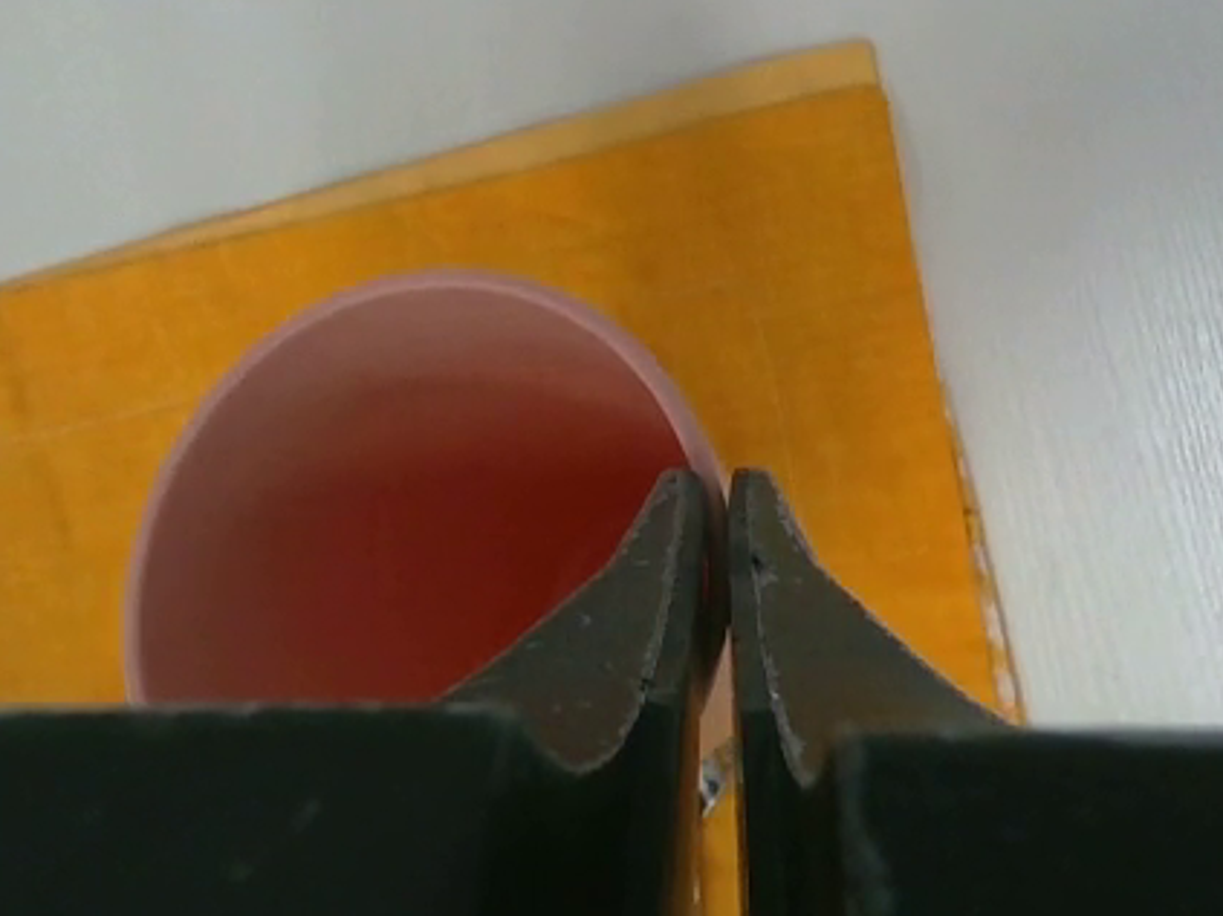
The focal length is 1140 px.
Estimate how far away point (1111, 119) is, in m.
0.30
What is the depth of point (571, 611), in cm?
9.8
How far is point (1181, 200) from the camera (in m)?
0.30
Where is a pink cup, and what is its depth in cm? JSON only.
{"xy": [443, 446], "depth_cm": 18.7}
